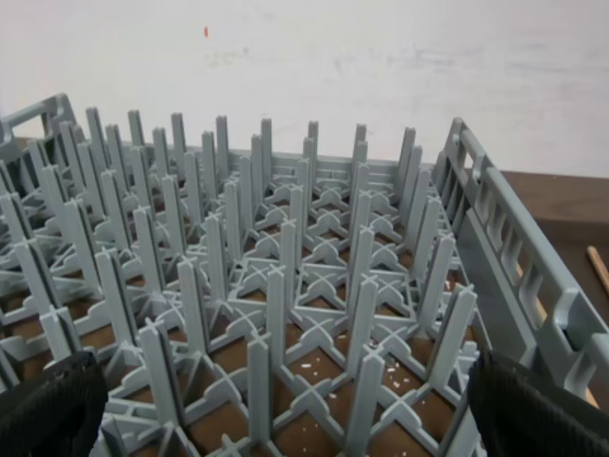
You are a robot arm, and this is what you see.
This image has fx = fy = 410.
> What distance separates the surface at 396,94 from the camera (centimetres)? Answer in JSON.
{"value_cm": 55.8}
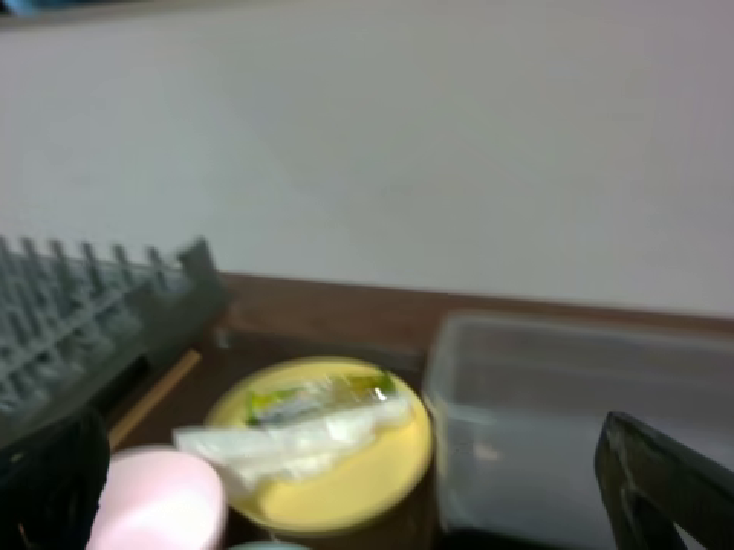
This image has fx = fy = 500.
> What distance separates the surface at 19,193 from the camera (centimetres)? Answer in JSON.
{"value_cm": 79.3}
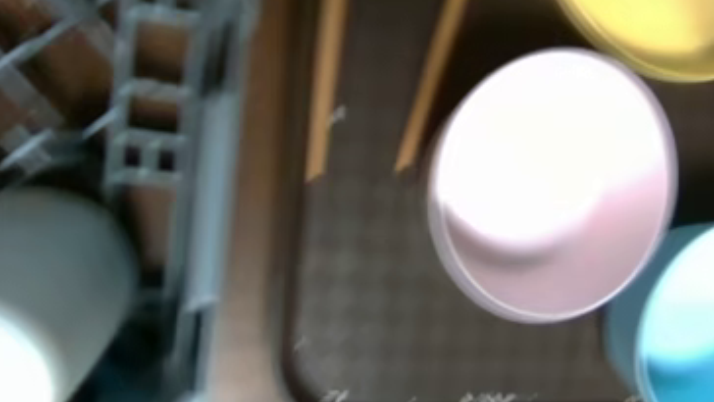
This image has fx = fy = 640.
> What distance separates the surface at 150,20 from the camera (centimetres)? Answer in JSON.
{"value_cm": 26.9}
